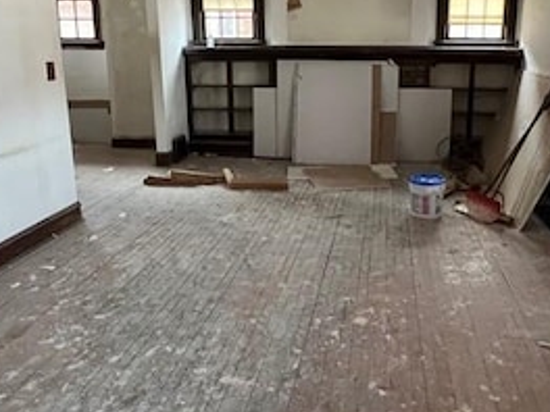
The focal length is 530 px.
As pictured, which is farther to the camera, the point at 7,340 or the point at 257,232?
the point at 257,232

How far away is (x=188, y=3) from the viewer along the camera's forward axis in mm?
6651

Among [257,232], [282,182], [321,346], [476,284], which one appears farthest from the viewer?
[282,182]

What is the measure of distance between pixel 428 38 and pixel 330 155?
184cm

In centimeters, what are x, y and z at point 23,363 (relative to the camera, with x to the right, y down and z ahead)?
(-112, 70, 269)

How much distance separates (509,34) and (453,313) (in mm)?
4479

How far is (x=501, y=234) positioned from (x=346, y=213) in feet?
4.18

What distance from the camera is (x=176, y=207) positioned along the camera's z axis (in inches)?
192

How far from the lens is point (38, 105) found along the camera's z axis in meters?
3.96

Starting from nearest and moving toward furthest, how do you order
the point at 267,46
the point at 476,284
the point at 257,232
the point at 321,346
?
1. the point at 321,346
2. the point at 476,284
3. the point at 257,232
4. the point at 267,46

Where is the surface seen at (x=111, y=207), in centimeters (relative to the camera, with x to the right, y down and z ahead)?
(-140, -4, 496)

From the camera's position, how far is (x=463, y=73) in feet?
20.2

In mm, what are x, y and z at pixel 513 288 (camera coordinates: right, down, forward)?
(1448, 475, 3091)

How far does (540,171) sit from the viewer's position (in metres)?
3.89

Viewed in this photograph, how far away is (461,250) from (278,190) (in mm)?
2129

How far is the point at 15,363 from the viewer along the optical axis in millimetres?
2697

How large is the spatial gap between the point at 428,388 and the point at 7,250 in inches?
112

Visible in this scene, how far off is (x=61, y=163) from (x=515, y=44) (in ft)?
16.5

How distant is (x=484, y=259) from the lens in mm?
3517

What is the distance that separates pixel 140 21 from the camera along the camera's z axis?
22.7 ft

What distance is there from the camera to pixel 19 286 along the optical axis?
3465mm

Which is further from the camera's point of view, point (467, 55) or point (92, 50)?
point (92, 50)

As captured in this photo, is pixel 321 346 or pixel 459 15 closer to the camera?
pixel 321 346
